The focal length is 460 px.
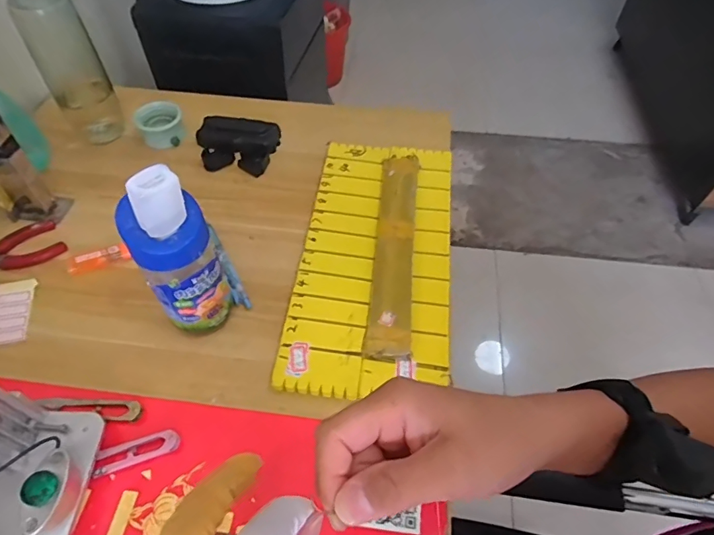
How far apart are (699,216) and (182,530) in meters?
1.711

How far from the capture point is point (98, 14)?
2.570ft

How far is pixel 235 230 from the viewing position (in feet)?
1.782

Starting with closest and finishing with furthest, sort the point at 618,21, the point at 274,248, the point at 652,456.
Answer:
the point at 652,456
the point at 274,248
the point at 618,21

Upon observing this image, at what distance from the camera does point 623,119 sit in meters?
1.901

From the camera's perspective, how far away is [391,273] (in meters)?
0.489

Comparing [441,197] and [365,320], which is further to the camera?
[441,197]

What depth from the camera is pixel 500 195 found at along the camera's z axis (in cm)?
161.6

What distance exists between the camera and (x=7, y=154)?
18.87 inches

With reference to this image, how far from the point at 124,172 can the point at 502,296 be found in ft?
3.460

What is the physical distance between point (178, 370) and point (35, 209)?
0.295 meters

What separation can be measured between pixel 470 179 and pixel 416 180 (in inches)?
45.24

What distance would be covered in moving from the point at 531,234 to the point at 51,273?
4.466 feet

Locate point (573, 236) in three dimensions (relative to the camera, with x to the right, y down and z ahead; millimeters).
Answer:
(681, -96, 1454)

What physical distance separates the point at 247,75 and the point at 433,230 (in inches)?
17.99

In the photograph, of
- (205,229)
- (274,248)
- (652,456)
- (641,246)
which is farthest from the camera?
(641,246)

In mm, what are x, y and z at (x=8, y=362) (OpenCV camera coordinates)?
(-332, 92, 429)

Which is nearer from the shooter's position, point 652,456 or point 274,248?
point 652,456

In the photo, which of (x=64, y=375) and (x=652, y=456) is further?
(x=64, y=375)

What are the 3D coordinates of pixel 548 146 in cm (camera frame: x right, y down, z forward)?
(69.9, -43.8, 170.0)

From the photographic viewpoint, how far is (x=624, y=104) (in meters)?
1.876

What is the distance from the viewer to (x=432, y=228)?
533 millimetres

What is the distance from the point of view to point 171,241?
0.355 m
